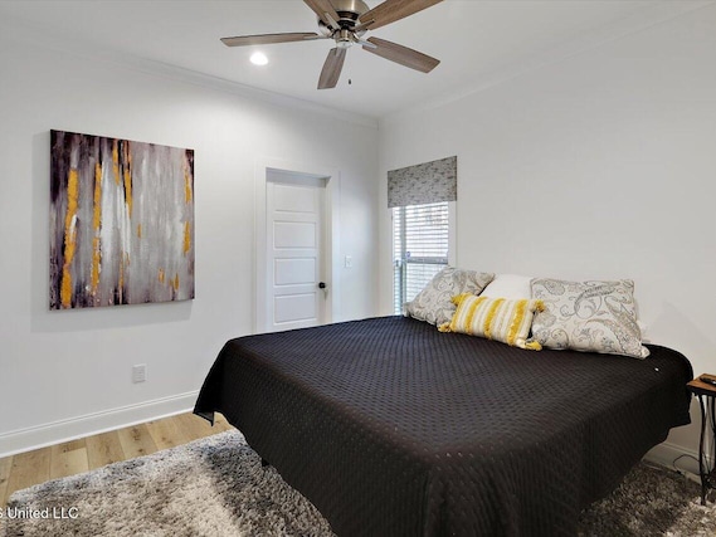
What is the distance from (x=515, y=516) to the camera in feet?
3.48

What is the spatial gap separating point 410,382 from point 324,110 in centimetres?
313

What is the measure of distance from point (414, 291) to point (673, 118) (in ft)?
8.17

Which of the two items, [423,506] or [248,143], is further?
[248,143]

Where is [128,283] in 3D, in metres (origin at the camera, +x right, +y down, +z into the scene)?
(-1.66, 0.11, 2.99)

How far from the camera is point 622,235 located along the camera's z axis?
8.22 feet

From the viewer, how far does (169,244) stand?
3133mm

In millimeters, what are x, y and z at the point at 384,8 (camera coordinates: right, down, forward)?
(120, -1167, 1800)

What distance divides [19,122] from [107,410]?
6.54 ft

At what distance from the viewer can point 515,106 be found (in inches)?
123

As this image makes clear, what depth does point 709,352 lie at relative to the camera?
2149 mm

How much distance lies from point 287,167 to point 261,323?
1458 mm

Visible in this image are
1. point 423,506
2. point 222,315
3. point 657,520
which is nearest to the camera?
point 423,506

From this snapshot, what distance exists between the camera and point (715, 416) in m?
2.14

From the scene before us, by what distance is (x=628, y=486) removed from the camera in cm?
205

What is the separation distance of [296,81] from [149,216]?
5.26 ft

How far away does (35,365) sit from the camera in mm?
2698

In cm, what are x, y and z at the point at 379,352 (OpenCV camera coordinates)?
(12, 45, 215)

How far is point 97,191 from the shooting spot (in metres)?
2.84

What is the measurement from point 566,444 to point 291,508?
1.32 m

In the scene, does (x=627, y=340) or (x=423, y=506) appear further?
(x=627, y=340)

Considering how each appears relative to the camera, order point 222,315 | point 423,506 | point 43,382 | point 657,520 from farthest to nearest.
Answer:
point 222,315, point 43,382, point 657,520, point 423,506

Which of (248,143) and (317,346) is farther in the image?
(248,143)
